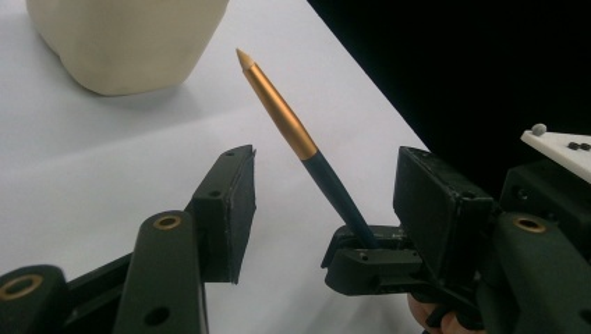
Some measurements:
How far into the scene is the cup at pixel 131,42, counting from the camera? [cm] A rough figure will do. It's about 16 cm away.
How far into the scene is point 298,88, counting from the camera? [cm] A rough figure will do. It's about 34 cm away.
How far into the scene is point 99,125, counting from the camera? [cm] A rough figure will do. It's about 18 cm away.
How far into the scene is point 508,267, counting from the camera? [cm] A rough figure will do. It's about 6 cm away.
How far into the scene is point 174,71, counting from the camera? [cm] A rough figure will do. It's about 21 cm away.
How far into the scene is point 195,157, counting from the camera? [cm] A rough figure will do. It's about 21 cm away.
